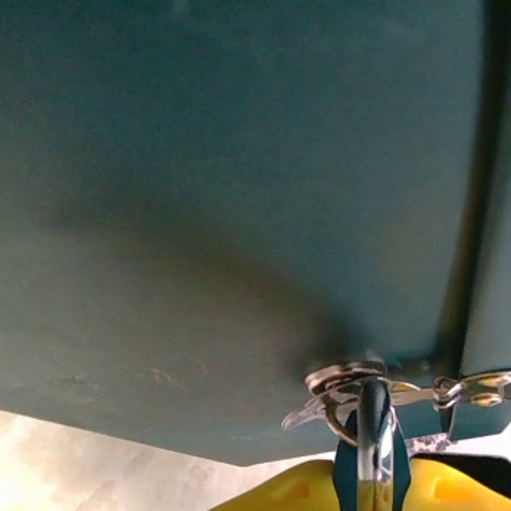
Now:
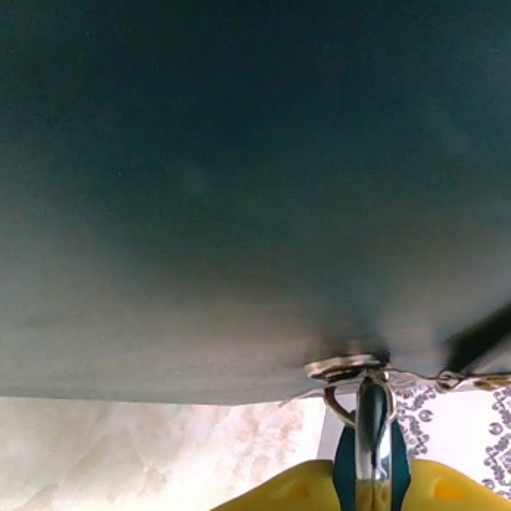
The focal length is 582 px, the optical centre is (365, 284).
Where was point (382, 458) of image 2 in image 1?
moved
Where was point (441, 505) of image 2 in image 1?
moved
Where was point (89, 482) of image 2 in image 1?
[142, 477]
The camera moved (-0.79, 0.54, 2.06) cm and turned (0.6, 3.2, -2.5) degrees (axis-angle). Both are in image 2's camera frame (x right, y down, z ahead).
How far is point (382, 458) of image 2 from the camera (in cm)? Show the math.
Same point in image 1: it moved, so can't triangulate
Depth by eye ≈ 7.5 cm
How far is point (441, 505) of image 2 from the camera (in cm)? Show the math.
Same point in image 1: it moved, so can't triangulate
Depth by eye ≈ 7.7 cm
